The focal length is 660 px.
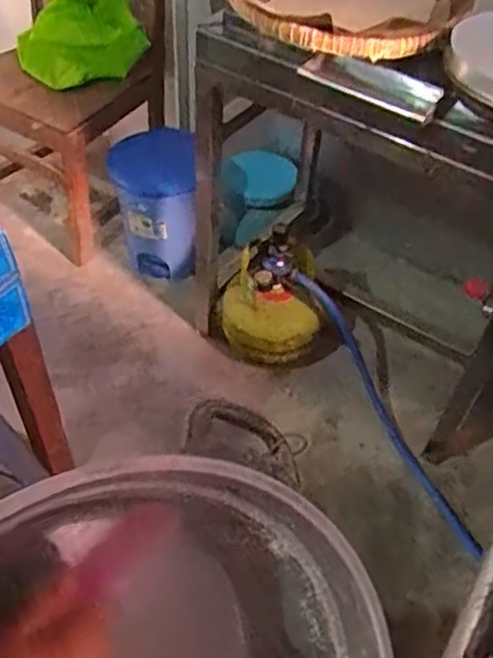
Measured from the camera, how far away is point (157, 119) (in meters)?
1.749

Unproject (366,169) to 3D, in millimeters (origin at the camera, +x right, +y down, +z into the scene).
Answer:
(309, -411, 1700)

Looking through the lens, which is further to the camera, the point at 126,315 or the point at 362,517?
the point at 126,315

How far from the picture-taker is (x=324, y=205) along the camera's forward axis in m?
1.836

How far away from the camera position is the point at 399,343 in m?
1.710

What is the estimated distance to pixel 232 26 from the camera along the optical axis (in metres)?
1.119

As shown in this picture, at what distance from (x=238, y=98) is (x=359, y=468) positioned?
85.2 centimetres

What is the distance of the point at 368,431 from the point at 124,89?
1.051 meters

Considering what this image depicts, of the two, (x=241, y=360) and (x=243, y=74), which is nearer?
(x=243, y=74)

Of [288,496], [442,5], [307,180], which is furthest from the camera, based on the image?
[307,180]

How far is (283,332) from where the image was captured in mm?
1508

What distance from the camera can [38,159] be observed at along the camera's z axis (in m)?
1.815

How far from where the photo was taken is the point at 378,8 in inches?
46.95

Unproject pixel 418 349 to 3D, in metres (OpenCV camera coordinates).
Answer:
(0.452, 0.055, 1.727)

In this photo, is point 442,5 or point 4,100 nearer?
point 442,5

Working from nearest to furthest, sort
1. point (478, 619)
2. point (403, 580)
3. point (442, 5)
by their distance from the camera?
point (478, 619) → point (442, 5) → point (403, 580)

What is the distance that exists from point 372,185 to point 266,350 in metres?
0.541

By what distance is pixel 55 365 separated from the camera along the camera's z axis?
1617 millimetres

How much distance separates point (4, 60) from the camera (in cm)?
175.1

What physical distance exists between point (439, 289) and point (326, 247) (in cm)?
34.2

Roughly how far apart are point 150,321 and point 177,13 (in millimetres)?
765

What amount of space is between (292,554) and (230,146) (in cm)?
146.8

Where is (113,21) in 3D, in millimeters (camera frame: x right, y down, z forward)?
(-329, -762, 1640)
